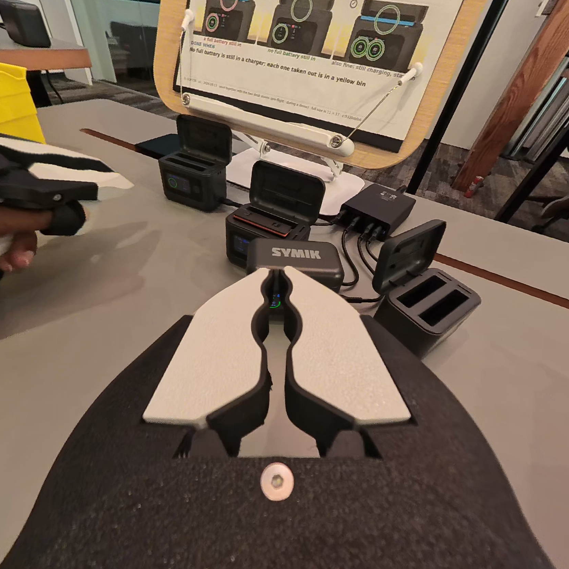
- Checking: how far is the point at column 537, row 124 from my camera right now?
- 3.244 metres.
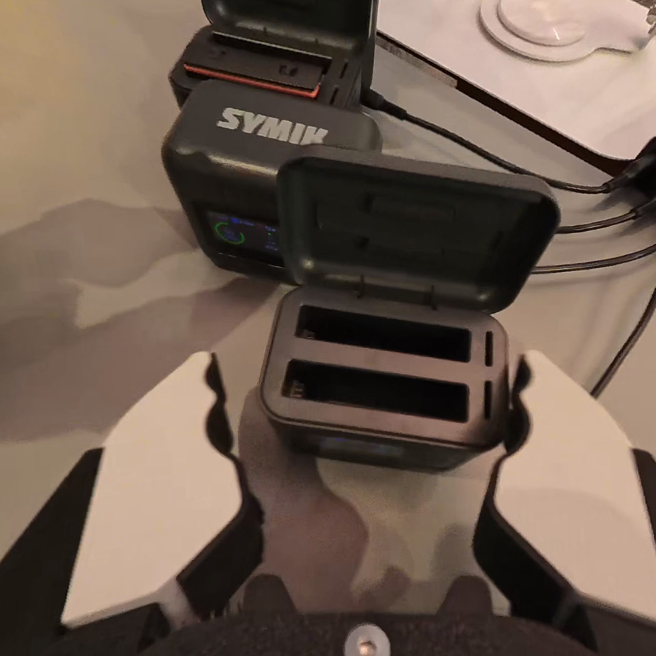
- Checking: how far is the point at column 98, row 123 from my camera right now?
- 0.246 metres.
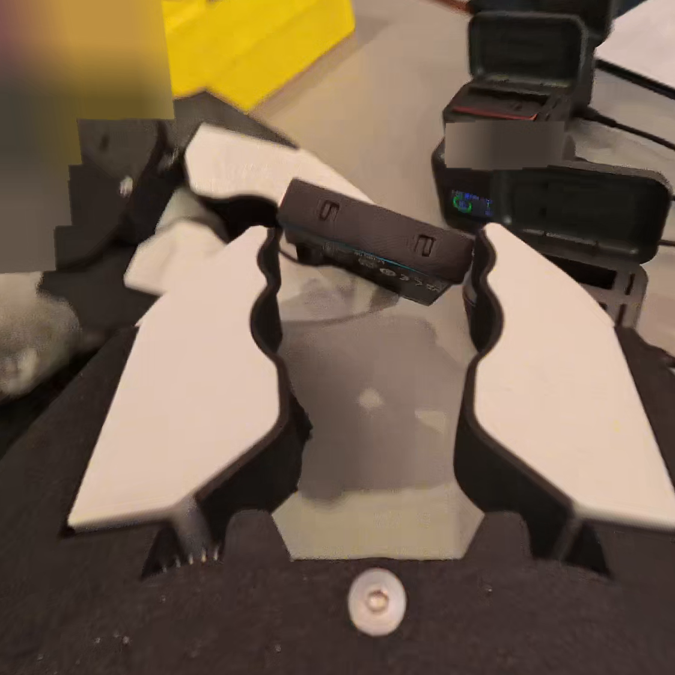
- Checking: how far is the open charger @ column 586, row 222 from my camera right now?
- 0.217 metres.
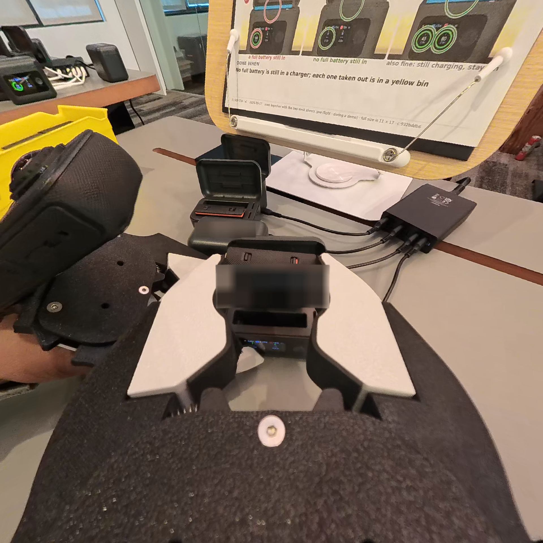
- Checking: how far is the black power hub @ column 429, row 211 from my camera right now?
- 0.282 metres.
